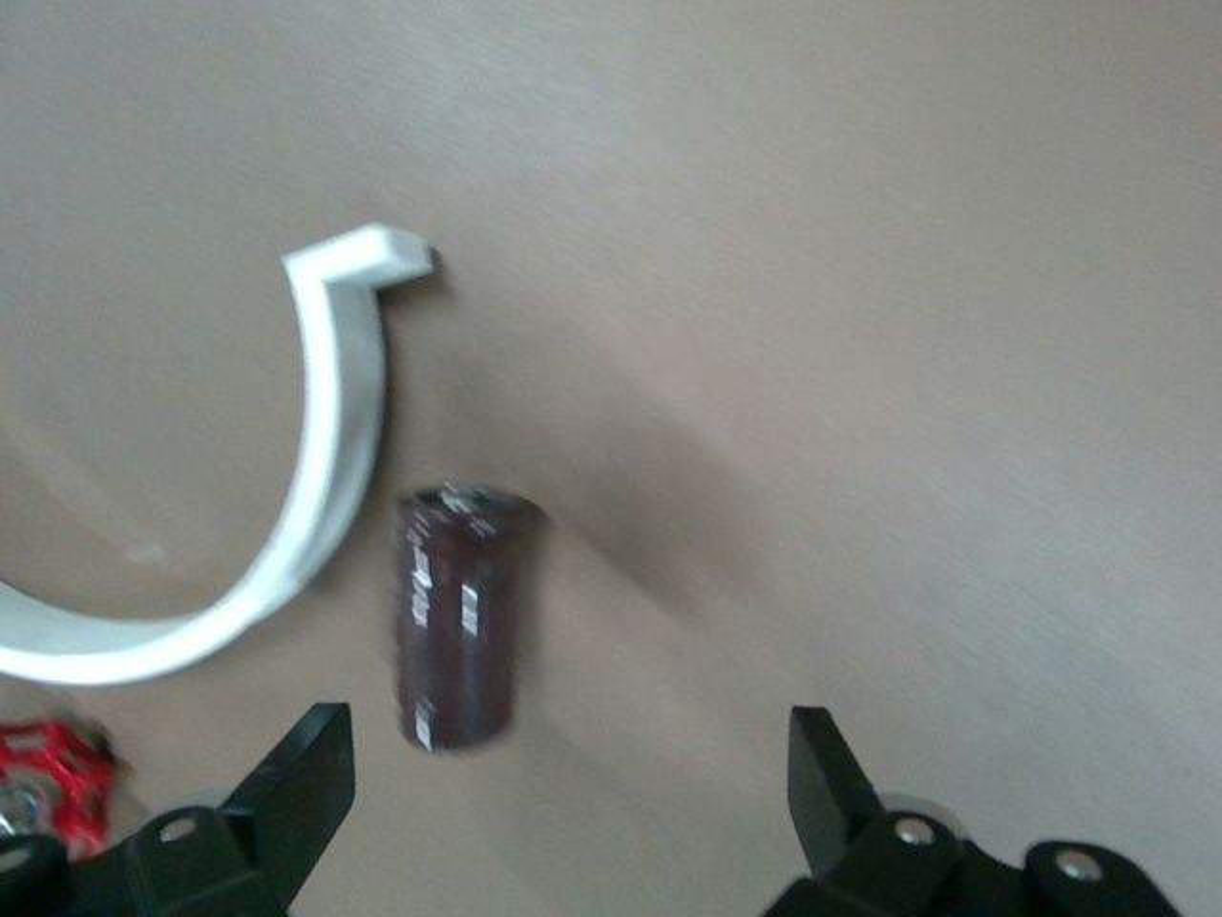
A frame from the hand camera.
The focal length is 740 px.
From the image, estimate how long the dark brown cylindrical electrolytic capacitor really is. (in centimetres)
6.3 cm.
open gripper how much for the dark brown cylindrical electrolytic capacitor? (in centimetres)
2.8 cm.
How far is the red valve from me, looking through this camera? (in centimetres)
20.8 cm.
